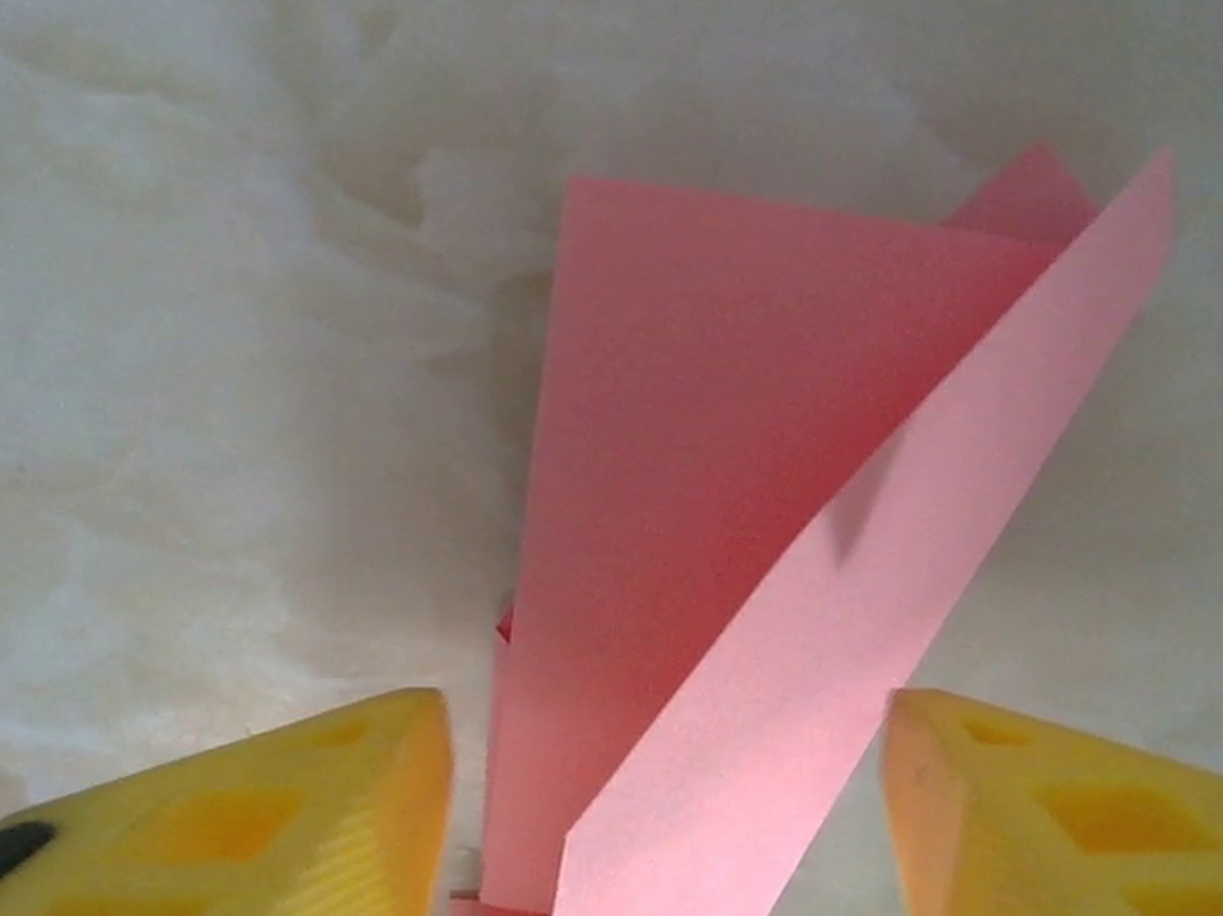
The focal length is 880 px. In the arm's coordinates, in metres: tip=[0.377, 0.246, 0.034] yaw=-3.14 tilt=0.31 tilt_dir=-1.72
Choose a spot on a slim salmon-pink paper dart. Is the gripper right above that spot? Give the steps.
Slim salmon-pink paper dart: at (685, 439)
Spot straight below the gripper: (667, 722)
Offset right in the picture ≈ 0.003 m
Offset up in the picture ≈ 0.029 m
Picture right, in the arm's axes = (cos(yaw), sin(yaw)) = (cos(-3.14), sin(-3.14)) = (-1.000, -0.002)
Picture up, in the arm's axes = (-sin(yaw), cos(yaw)) = (0.002, -1.000)
Move = offset right * picture right + offset up * picture up = 0.003 * (-1.000, -0.002) + 0.029 * (0.002, -1.000) = (-0.003, -0.029) m
Target = tip + move = (0.377, 0.246) + (-0.003, -0.029) = (0.374, 0.217) m
Length of the move = sqrt((-0.003)^2 + (-0.029)^2) = 0.029 m
Lined up (within 0.02 m)? 0.029 >= 0.02, so no
